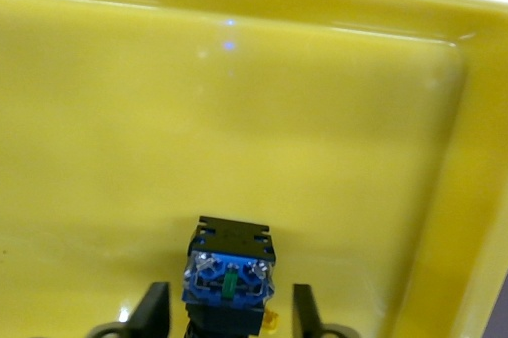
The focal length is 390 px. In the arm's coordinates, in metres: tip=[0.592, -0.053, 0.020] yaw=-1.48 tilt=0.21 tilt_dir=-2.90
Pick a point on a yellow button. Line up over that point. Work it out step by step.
Yellow button: at (226, 287)
Where the gripper would land: (233, 304)
Offset right in the picture ≈ -0.003 m
Offset up in the picture ≈ 0.013 m
Picture right, in the arm's axes = (cos(yaw), sin(yaw)) = (cos(-1.48), sin(-1.48)) = (0.091, -0.996)
Picture up, in the arm's axes = (-sin(yaw), cos(yaw)) = (0.996, 0.091)
Move = offset right × picture right + offset up × picture up = -0.003 × (0.091, -0.996) + 0.013 × (0.996, 0.091) = (0.013, 0.004) m
Target = tip + move = (0.592, -0.053) + (0.013, 0.004) = (0.605, -0.049) m
Distance to move = √(0.013² + 0.004²) = 0.014 m
Lined up already (within 0.02 m)? 0.014 < 0.02, so yes
